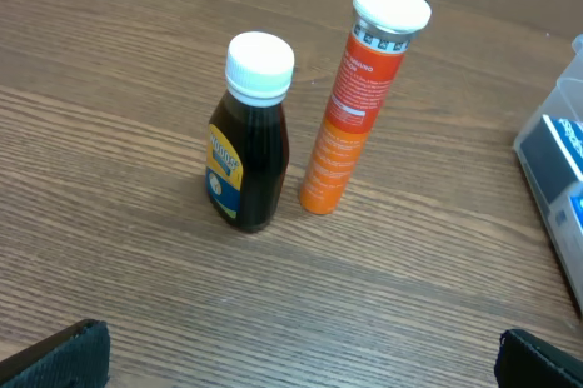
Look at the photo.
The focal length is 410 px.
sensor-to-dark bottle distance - 20.1 centimeters
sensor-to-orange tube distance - 20.5 centimeters
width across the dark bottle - 4.0 centimeters
